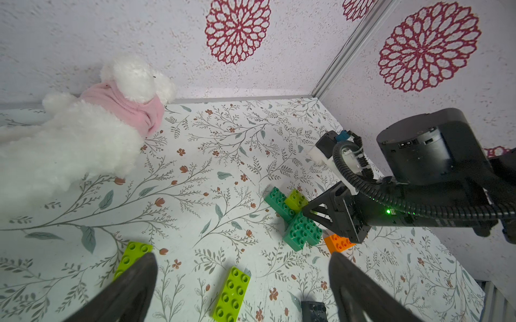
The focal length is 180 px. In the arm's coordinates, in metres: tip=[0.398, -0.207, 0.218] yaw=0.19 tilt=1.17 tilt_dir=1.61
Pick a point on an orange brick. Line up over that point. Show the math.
Orange brick: at (337, 244)
Where the gripper would land: (193, 293)
Offset right in the picture ≈ 0.270 m
Offset up in the picture ≈ 0.080 m
Picture right, in the arm's axes = (cos(yaw), sin(yaw)) = (cos(0.19), sin(0.19)) = (0.982, 0.189)
Picture up, in the arm's axes = (-sin(yaw), cos(yaw)) = (-0.189, 0.982)
Move = offset right × picture right + offset up × picture up = 0.270 × (0.982, 0.189) + 0.080 × (-0.189, 0.982) = (0.250, 0.130) m
Target = tip + move = (0.398, -0.207) + (0.250, 0.130) = (0.648, -0.077) m
Distance to move = √(0.250² + 0.130²) = 0.282 m
Lined up before moving (within 0.02 m)? 0.282 ≥ 0.02, so no
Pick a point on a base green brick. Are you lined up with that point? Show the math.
Base green brick: at (276, 198)
Where the gripper would land: (193, 293)
Offset right in the picture ≈ 0.143 m
Offset up in the picture ≈ 0.156 m
Picture right, in the arm's axes = (cos(yaw), sin(yaw)) = (cos(0.19), sin(0.19)) = (0.982, 0.189)
Picture up, in the arm's axes = (-sin(yaw), cos(yaw)) = (-0.189, 0.982)
Move = offset right × picture right + offset up × picture up = 0.143 × (0.982, 0.189) + 0.156 × (-0.189, 0.982) = (0.111, 0.180) m
Target = tip + move = (0.398, -0.207) + (0.111, 0.180) = (0.509, -0.027) m
Distance to move = √(0.111² + 0.180²) = 0.211 m
Lined up (within 0.02 m)? 0.211 ≥ 0.02, so no
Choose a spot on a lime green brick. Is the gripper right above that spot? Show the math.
Lime green brick: at (230, 302)
Where the gripper would land: (193, 293)
Offset right in the picture ≈ 0.050 m
Offset up in the picture ≈ -0.010 m
Picture right, in the arm's axes = (cos(yaw), sin(yaw)) = (cos(0.19), sin(0.19)) = (0.982, 0.189)
Picture up, in the arm's axes = (-sin(yaw), cos(yaw)) = (-0.189, 0.982)
Move = offset right × picture right + offset up × picture up = 0.050 × (0.982, 0.189) + (-0.010) × (-0.189, 0.982) = (0.051, 0.000) m
Target = tip + move = (0.398, -0.207) + (0.051, 0.000) = (0.449, -0.207) m
Distance to move = √(0.051² + 0.000²) = 0.051 m
Lined up (within 0.02 m)? 0.051 ≥ 0.02, so no
